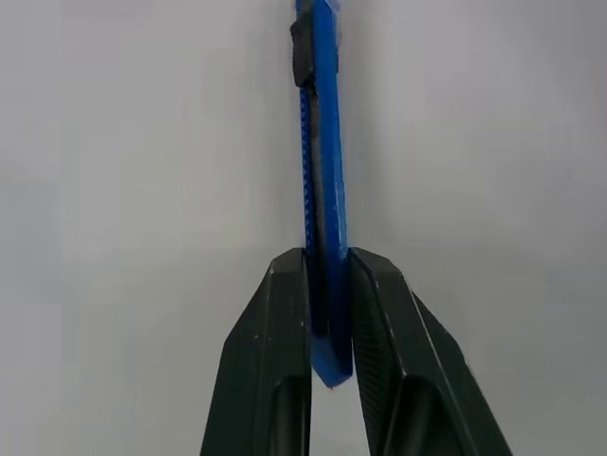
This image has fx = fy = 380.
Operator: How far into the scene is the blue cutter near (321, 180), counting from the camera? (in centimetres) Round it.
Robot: ~9cm
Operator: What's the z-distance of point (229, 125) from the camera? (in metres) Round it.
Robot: ~0.11m
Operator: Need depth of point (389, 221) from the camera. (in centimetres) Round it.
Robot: ~10cm
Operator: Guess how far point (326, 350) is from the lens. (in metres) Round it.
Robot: ~0.09m
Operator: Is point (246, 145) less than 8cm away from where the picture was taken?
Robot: No
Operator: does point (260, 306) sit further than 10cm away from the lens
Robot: No
